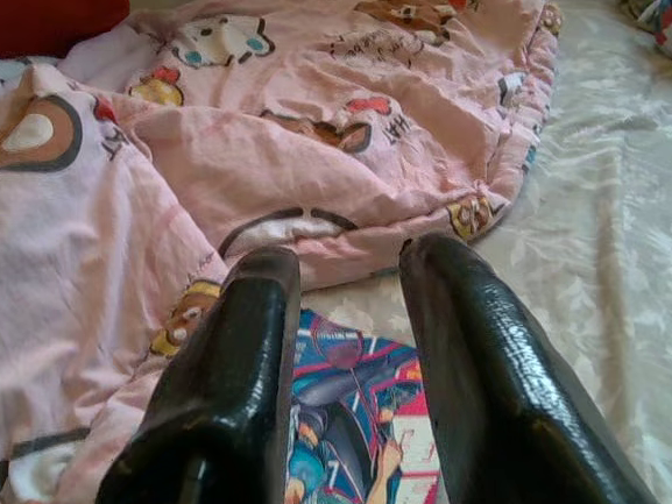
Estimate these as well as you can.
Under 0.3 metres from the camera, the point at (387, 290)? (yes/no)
No.

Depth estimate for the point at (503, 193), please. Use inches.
About 20.7 inches.

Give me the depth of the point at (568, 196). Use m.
About 0.565 metres.

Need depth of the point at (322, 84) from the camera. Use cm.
About 65.8 centimetres.

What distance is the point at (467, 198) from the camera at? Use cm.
About 49.8 centimetres.

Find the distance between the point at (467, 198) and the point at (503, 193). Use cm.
About 5.7 centimetres.

